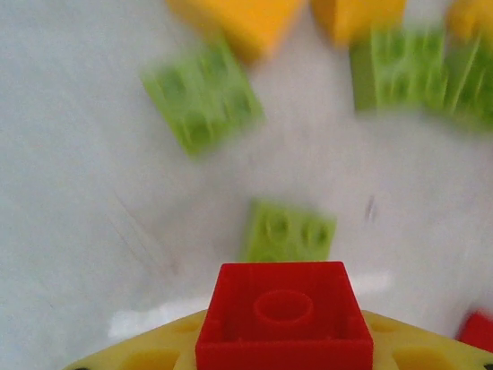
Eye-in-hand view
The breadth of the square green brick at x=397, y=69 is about 1.4 inches.
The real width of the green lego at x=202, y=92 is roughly 1.2 inches.
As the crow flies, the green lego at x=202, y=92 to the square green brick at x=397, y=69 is 3.0 inches.
